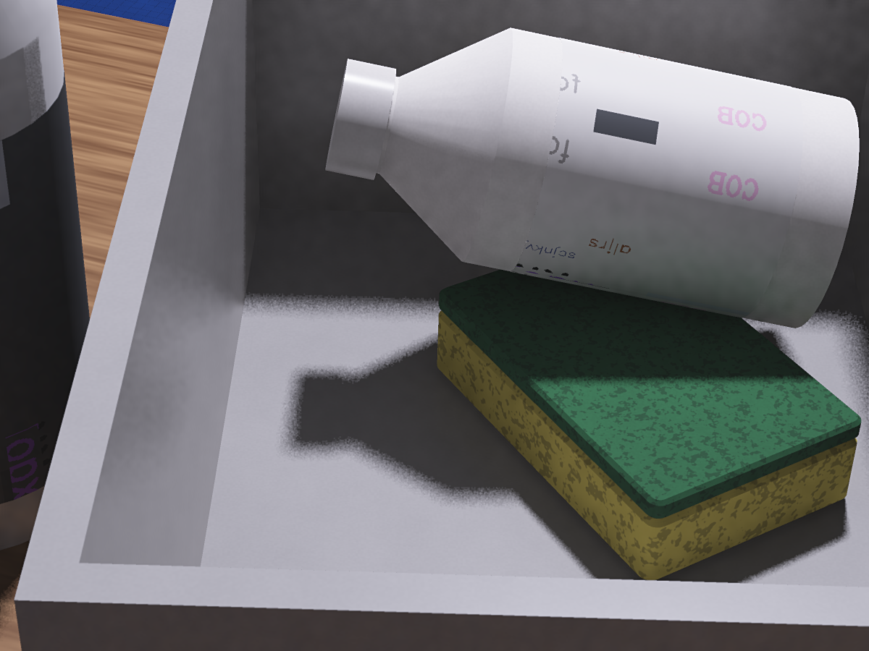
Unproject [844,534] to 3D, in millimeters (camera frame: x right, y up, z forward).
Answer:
(105, -53, 496)

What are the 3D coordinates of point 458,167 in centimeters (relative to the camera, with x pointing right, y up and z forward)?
(0.6, 4.0, 49.4)

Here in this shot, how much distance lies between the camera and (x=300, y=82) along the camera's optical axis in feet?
1.92

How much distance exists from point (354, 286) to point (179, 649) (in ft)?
0.90

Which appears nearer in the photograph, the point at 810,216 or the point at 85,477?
the point at 85,477

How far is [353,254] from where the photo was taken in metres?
0.59

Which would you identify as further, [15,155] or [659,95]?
[659,95]

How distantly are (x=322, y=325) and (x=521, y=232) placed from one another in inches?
3.49

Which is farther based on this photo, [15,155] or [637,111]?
[637,111]

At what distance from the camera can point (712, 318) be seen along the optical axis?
523 millimetres

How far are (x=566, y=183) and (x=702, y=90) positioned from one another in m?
0.04

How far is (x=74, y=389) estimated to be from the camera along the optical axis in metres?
0.35

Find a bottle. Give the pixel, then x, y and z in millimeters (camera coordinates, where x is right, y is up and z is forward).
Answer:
[613,171], at (45, 39, 490)

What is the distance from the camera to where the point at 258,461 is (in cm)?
51.4

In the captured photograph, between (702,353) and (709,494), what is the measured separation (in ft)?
0.17

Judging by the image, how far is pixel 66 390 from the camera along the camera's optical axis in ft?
1.57

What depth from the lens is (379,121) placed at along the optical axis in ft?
1.64

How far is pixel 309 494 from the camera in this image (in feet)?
1.65
